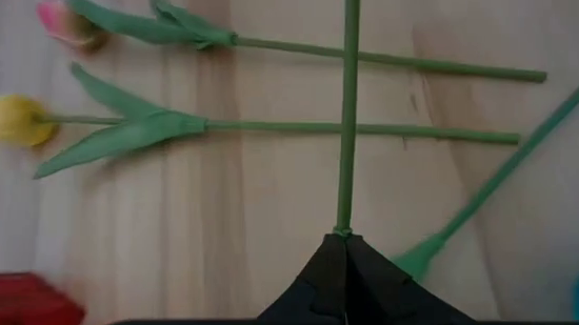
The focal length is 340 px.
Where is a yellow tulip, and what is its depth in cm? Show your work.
Pixel: (13, 114)
Edge pixels: (17, 95), (17, 143)
Size in pixels = 143 − 95 = 48 px
True size ≈ 3.1 cm
Depth = focal length × true size ÷ size in pixels = 340 × 3.1 ÷ 48 = 22.0 cm
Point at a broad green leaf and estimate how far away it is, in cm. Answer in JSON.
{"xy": [122, 101], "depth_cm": 21.7}
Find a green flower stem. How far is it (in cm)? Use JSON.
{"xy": [438, 66], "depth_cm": 18.9}
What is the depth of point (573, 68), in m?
0.175
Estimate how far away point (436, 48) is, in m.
0.194
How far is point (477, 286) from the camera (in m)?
0.156
